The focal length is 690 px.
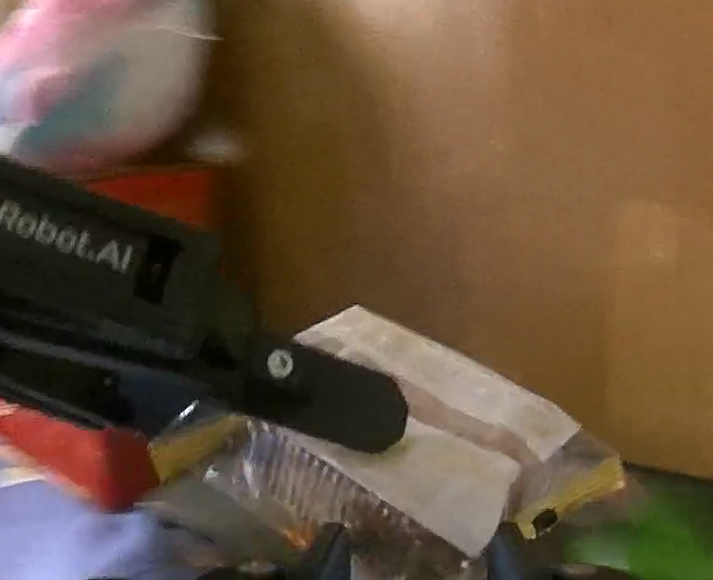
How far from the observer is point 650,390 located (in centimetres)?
31.1

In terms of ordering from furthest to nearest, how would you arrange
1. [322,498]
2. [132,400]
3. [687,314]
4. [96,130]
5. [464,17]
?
1. [96,130]
2. [464,17]
3. [687,314]
4. [132,400]
5. [322,498]

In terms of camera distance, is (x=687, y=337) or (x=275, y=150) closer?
(x=687, y=337)

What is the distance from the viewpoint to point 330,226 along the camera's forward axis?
1.327 ft

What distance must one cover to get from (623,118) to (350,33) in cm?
15.8

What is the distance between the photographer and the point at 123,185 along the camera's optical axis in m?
0.365

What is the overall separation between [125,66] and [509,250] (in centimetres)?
22.5

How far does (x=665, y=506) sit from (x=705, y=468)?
84 mm

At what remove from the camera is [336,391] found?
0.141 metres

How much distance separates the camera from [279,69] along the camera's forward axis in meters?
0.404

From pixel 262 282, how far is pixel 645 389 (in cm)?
24.3

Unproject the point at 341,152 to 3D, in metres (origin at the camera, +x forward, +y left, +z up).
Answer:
(0.388, 0.009, 0.077)

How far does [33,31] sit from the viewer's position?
337mm

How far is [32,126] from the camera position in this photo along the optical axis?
33.6cm

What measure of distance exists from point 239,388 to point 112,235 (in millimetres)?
40

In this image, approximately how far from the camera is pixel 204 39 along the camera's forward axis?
1.280 feet

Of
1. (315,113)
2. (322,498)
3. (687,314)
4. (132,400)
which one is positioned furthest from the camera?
(315,113)

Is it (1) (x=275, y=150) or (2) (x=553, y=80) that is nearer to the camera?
(2) (x=553, y=80)

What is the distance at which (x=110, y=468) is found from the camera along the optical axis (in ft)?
1.243

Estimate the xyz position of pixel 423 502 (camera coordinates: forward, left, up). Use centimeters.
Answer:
(14.6, -1.4, -4.6)

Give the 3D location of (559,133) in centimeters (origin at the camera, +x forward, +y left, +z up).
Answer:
(31.0, -9.2, 7.4)
